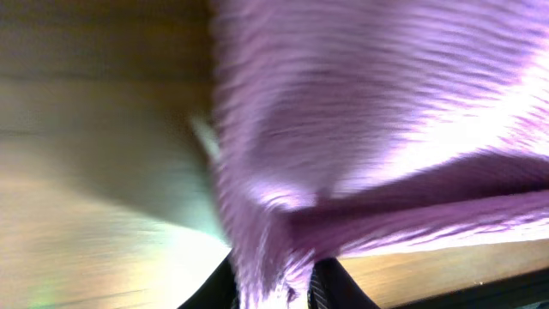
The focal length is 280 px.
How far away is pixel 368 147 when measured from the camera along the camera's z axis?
77mm

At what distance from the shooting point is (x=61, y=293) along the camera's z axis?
9.4 centimetres

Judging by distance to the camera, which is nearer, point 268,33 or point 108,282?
point 268,33

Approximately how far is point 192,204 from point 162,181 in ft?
0.039

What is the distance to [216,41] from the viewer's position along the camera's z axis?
1.84 inches

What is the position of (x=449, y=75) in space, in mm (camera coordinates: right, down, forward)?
(42, -19, 67)

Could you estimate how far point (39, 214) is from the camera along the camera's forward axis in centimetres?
6.6

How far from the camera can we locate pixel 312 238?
0.095m

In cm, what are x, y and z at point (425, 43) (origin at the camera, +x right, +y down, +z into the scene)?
(3.3, -2.4, 6.0)

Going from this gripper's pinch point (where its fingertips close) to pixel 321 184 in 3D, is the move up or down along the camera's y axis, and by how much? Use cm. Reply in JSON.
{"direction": "up", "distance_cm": 2.5}

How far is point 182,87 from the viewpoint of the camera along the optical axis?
0.167 ft

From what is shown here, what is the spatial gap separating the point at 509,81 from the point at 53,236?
126mm

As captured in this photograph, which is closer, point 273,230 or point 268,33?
point 268,33

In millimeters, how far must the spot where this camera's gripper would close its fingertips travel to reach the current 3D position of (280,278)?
13

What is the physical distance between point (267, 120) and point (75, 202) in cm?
4.9

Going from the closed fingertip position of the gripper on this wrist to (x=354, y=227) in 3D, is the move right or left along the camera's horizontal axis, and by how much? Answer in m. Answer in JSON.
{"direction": "right", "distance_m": 0.029}

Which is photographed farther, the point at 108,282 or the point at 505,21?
the point at 108,282

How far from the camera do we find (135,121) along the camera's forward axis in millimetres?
54

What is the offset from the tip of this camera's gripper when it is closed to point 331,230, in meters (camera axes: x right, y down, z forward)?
(0.020, -0.008, 0.001)

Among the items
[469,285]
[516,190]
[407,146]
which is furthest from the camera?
[469,285]

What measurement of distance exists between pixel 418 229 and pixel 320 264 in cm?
5.2

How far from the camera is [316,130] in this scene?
70 mm

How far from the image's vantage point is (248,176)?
7.3 centimetres

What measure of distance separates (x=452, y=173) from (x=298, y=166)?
56 mm

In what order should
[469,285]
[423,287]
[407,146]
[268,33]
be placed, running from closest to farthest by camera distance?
[268,33] < [407,146] < [423,287] < [469,285]

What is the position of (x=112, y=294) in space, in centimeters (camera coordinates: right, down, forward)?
(-6.1, 5.2, 10.2)
